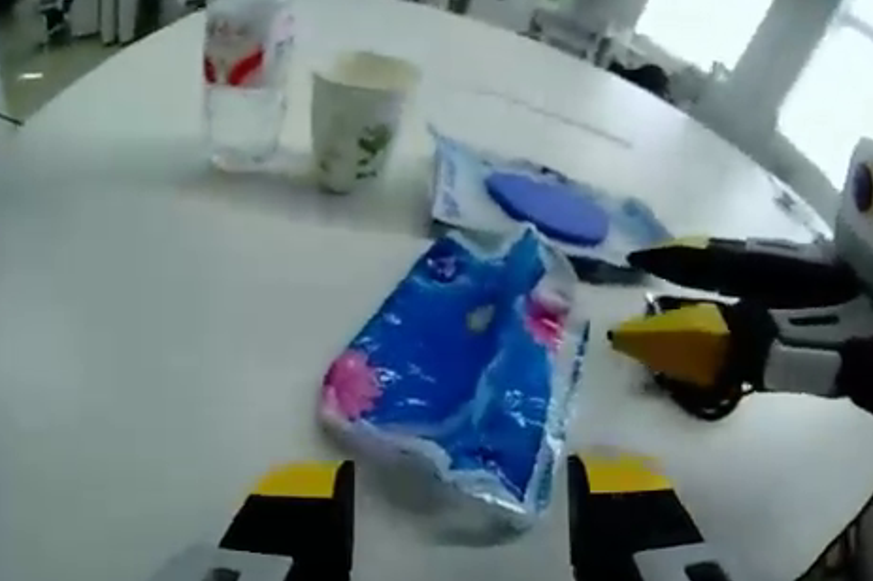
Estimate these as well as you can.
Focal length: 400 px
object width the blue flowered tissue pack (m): 0.109
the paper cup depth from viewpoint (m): 0.191
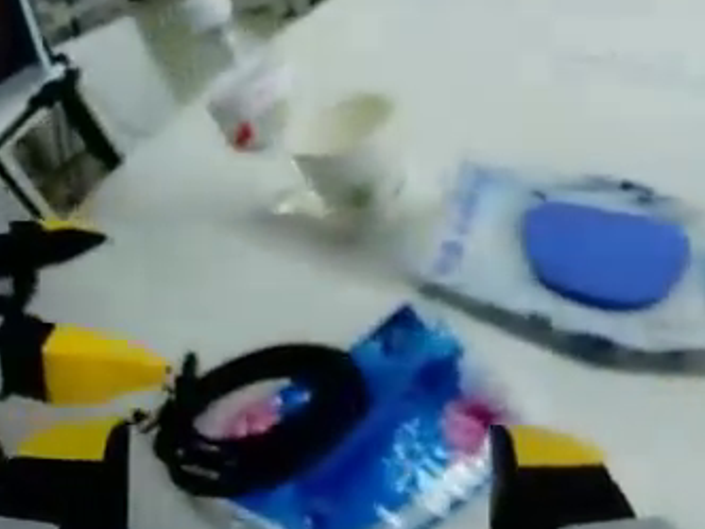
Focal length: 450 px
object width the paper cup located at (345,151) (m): 0.055
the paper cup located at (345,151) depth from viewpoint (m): 0.244
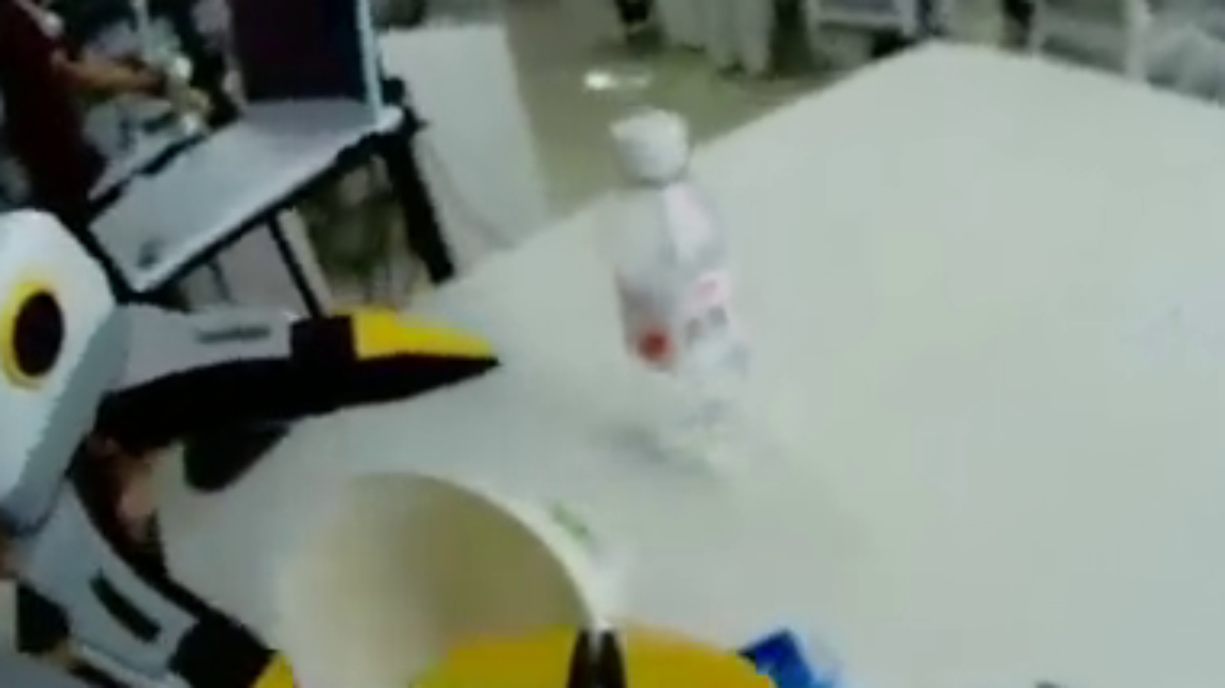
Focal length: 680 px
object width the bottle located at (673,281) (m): 0.052
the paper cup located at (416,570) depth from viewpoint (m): 0.137
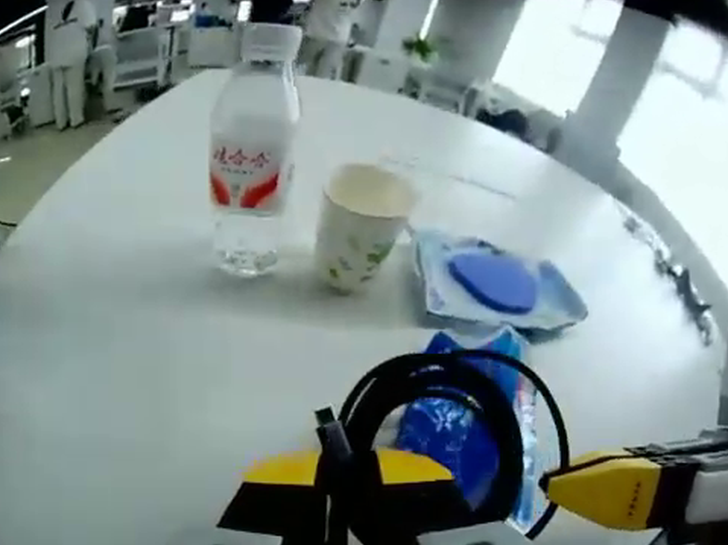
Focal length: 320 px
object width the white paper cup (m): 0.053
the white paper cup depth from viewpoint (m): 0.231
